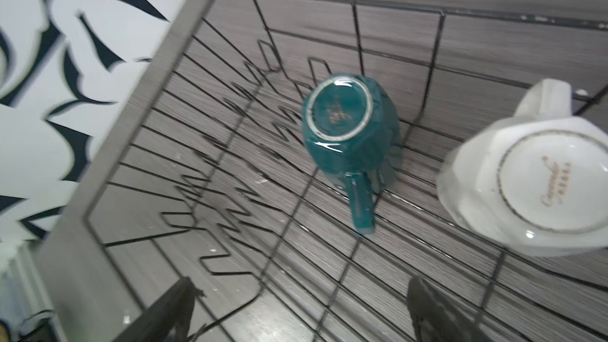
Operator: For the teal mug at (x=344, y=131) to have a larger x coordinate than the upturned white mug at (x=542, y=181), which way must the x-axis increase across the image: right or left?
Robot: Left.
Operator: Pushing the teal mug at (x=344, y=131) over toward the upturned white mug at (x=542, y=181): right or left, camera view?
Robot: Right.
